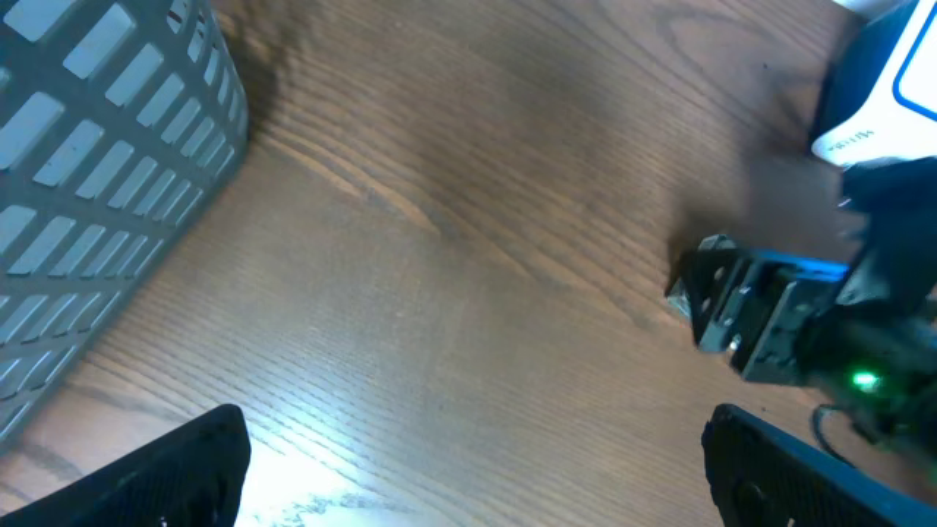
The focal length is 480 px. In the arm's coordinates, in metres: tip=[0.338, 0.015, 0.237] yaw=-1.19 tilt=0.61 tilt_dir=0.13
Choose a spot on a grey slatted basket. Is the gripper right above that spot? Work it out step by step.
Grey slatted basket: at (125, 100)
Going straight down, the gripper lands at: (408, 358)
Error right in the image ≈ -0.115 m
Error up in the image ≈ 0.102 m
Image right, in the arm's axes = (cos(yaw), sin(yaw)) = (cos(-1.19), sin(-1.19)) = (0.372, -0.928)
Image up, in the arm's axes = (-sin(yaw), cos(yaw)) = (0.928, 0.372)
Move = error right * image right + error up * image up = -0.115 * (0.372, -0.928) + 0.102 * (0.928, 0.372) = (0.052, 0.145) m
Goal = tip + move = (0.338, 0.015) + (0.052, 0.145) = (0.390, 0.160) m
Distance to move = sqrt(0.052^2 + 0.145^2) = 0.154 m
Lined up (within 0.02 m)? 0.154 >= 0.02, so no
